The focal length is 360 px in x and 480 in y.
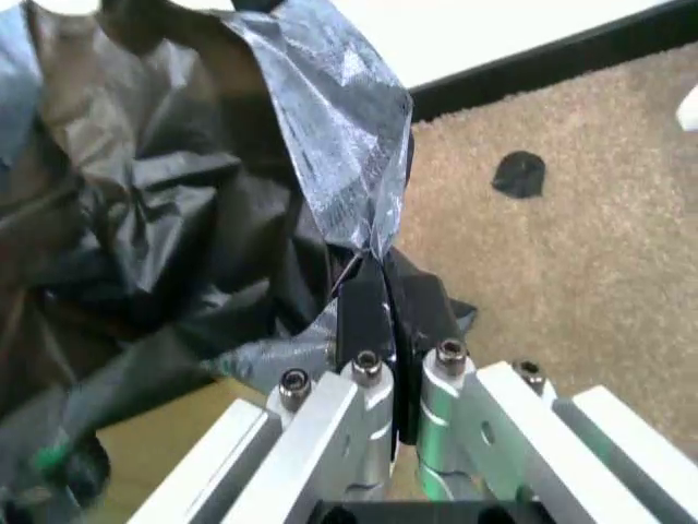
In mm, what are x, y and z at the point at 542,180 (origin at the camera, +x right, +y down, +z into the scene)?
(262, -85, 465)

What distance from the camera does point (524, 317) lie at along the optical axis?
406mm

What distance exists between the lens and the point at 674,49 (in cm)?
46.8

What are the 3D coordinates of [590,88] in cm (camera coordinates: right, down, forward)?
(34.6, -18.8, 49.2)

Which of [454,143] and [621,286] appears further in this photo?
[454,143]

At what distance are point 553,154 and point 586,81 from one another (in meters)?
0.11

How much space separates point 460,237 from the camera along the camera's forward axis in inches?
18.62

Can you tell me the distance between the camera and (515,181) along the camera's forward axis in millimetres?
478

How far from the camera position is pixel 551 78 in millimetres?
488

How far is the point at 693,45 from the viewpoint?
0.46m

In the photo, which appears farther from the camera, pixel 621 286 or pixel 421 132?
pixel 421 132

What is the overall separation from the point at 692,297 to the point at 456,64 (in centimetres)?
33.0

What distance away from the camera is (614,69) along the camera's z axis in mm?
490

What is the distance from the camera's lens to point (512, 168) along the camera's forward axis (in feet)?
1.60

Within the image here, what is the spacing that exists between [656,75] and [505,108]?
0.18 metres

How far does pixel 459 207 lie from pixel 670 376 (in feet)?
0.85

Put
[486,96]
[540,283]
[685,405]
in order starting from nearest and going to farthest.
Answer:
1. [685,405]
2. [540,283]
3. [486,96]

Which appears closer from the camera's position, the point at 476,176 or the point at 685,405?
the point at 685,405

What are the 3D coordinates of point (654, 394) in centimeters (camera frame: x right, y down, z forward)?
(29.9, 9.2, 33.7)

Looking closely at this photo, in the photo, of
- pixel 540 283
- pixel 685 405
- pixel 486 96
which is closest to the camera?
pixel 685 405

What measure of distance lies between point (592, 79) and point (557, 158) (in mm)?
117

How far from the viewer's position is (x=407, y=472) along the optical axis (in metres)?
0.37

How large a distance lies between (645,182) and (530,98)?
17.4 centimetres
